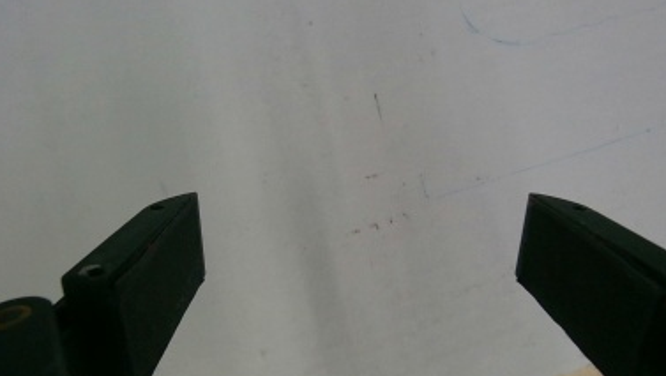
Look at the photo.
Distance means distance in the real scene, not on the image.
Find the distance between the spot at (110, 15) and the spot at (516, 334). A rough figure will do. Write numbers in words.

Twenty-eight centimetres

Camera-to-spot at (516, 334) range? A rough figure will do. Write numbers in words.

Twenty-two centimetres

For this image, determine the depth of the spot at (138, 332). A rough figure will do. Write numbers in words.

Seven centimetres

